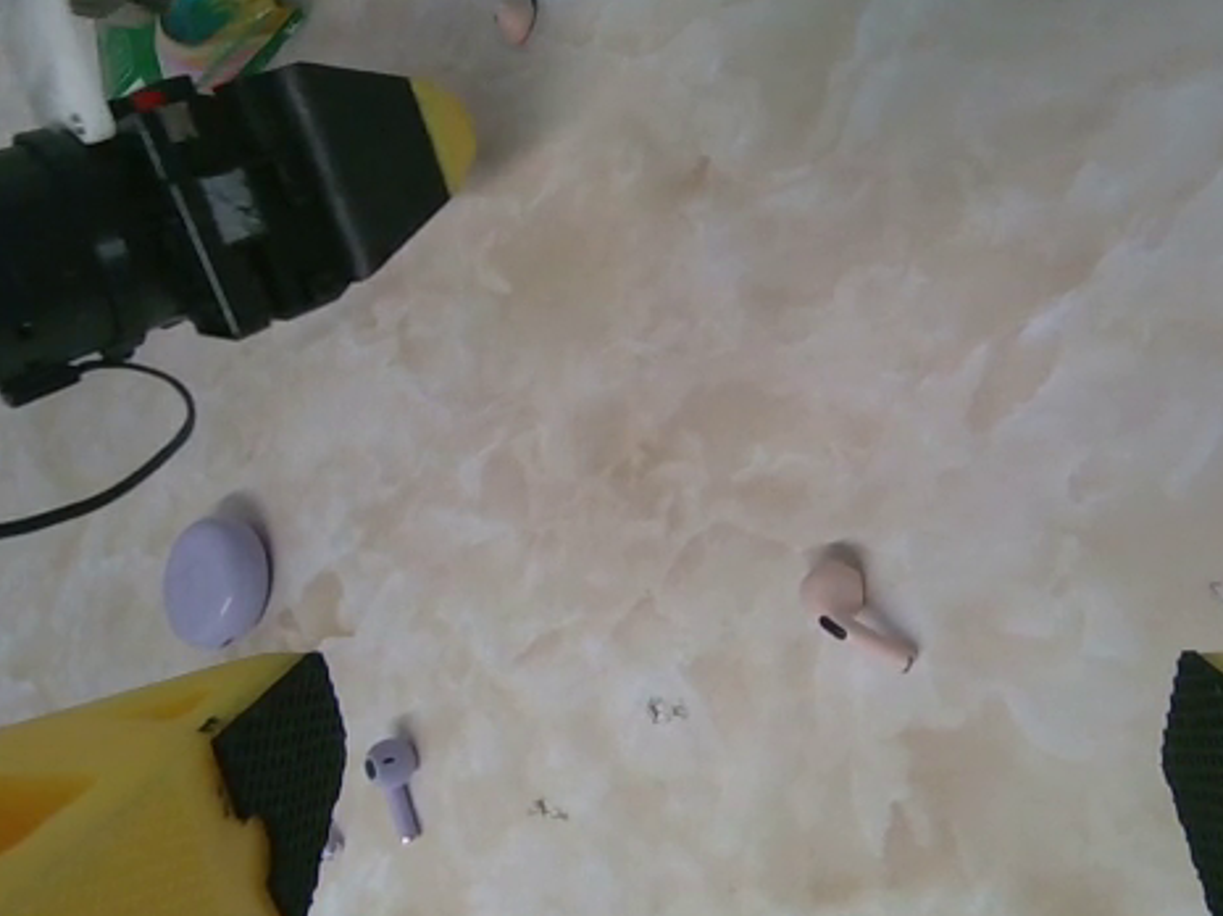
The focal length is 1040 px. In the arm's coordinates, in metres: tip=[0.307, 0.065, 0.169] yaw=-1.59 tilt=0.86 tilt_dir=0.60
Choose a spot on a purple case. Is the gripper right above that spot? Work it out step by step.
Purple case: pixel (214, 575)
Spot straight below the gripper: (1165, 603)
Error right in the image ≈ -0.331 m
Error up in the image ≈ 0.002 m
Image right, in the arm's axes = (cos(yaw), sin(yaw)) = (cos(-1.59), sin(-1.59)) = (-0.019, -1.000)
Image up, in the arm's axes = (-sin(yaw), cos(yaw)) = (1.000, -0.019)
Move = error right * image right + error up * image up = -0.331 * (-0.019, -1.000) + 0.002 * (1.000, -0.019) = (0.008, 0.331) m
Target = tip + move = (0.307, 0.065) + (0.008, 0.331) = (0.315, 0.396) m
Length of the move = sqrt(0.008^2 + 0.331^2) = 0.331 m
Lined up (within 0.02 m)? 0.331 >= 0.02, so no
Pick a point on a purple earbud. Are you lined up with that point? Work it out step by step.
Purple earbud: pixel (395, 785)
Spot straight below the gripper: (1165, 603)
Error right in the image ≈ -0.241 m
Error up in the image ≈ -0.064 m
Image right, in the arm's axes = (cos(yaw), sin(yaw)) = (cos(-1.59), sin(-1.59)) = (-0.019, -1.000)
Image up, in the arm's axes = (-sin(yaw), cos(yaw)) = (1.000, -0.019)
Move = error right * image right + error up * image up = -0.241 * (-0.019, -1.000) + (-0.064) * (1.000, -0.019) = (-0.059, 0.242) m
Target = tip + move = (0.307, 0.065) + (-0.059, 0.242) = (0.248, 0.307) m
Length of the move = sqrt((-0.059)^2 + 0.242^2) = 0.249 m
Lined up (within 0.02 m)? 0.249 >= 0.02, so no
